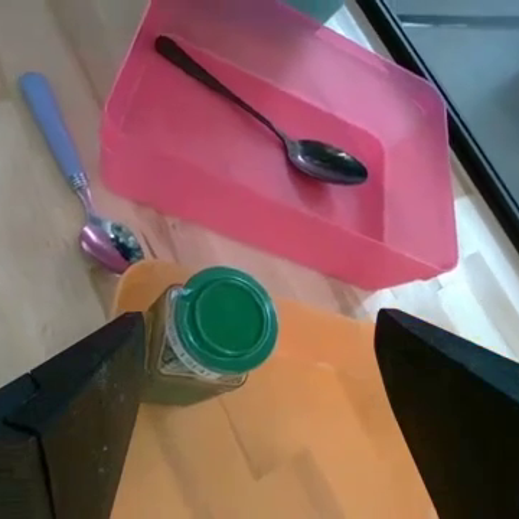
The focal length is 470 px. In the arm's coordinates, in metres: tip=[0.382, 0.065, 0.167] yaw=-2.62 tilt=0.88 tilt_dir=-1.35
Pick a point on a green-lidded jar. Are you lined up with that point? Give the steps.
Green-lidded jar: pixel (211, 330)
Spot straight below the gripper: (138, 426)
Offset right in the image ≈ 0.007 m
Offset up in the image ≈ 0.024 m
Image right, in the arm's axes = (cos(yaw), sin(yaw)) = (cos(-2.62), sin(-2.62)) = (-0.867, -0.498)
Image up, in the arm's axes = (-sin(yaw), cos(yaw)) = (0.498, -0.867)
Move = offset right · image right + offset up · image up = 0.007 · (-0.867, -0.498) + 0.024 · (0.498, -0.867) = (0.006, -0.024) m
Goal = tip + move = (0.382, 0.065) + (0.006, -0.024) = (0.388, 0.041) m
Distance to move = √(0.006² + (-0.024)²) = 0.025 m
Lined up (within 0.02 m)? 0.025 ≥ 0.02, so no
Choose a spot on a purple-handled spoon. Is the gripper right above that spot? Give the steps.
Purple-handled spoon: pixel (108, 242)
Spot straight below the gripper: (138, 426)
Offset right in the image ≈ -0.030 m
Offset up in the image ≈ 0.102 m
Image right, in the arm's axes = (cos(yaw), sin(yaw)) = (cos(-2.62), sin(-2.62)) = (-0.867, -0.498)
Image up, in the arm's axes = (-sin(yaw), cos(yaw)) = (0.498, -0.867)
Move = offset right · image right + offset up · image up = -0.030 · (-0.867, -0.498) + 0.102 · (0.498, -0.867) = (0.077, -0.073) m
Goal = tip + move = (0.382, 0.065) + (0.077, -0.073) = (0.459, -0.008) m
Distance to move = √(0.077² + (-0.073)²) = 0.106 m
Lined up (within 0.02 m)? 0.106 ≥ 0.02, so no
